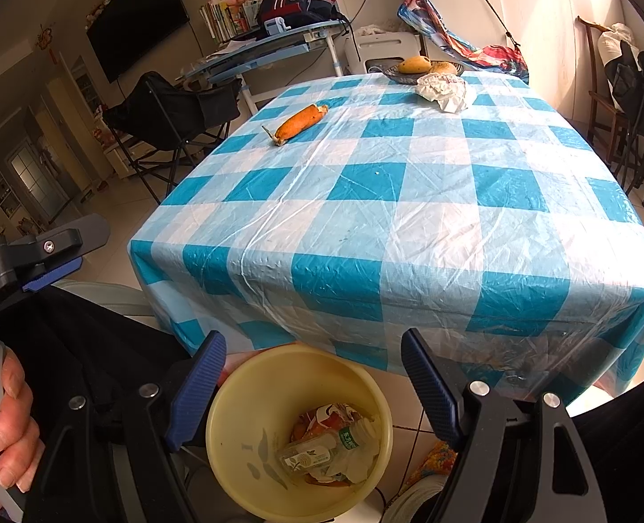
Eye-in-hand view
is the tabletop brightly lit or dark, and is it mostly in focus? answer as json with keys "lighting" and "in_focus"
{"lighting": "bright", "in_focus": true}
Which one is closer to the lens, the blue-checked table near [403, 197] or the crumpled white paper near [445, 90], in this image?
blue-checked table
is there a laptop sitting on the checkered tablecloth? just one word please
no
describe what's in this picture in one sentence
a gripper is held in front of a table with a blue and white checkered plastic cover, with a carrot-like orange item and crumpled paper on top and a pale yellow bin holding a plastic bottle and other trash below.
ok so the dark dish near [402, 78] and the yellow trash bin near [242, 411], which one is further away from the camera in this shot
dark dish
